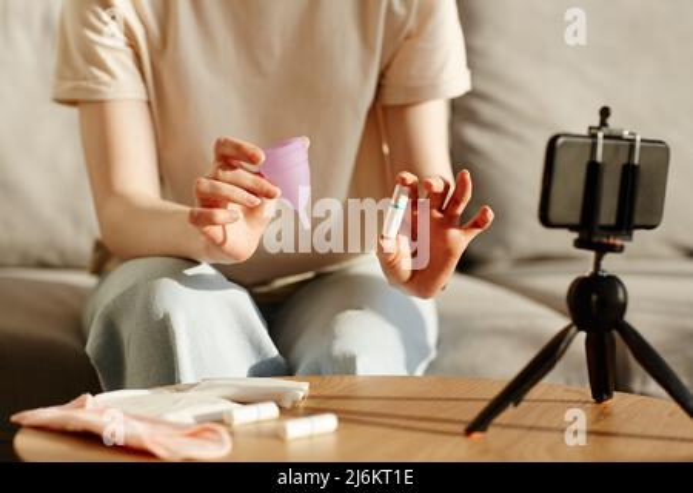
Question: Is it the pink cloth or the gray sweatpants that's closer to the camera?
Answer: pink cloth

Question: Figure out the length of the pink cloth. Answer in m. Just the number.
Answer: 0.20

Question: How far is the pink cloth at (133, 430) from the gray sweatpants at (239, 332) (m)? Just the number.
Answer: 0.45

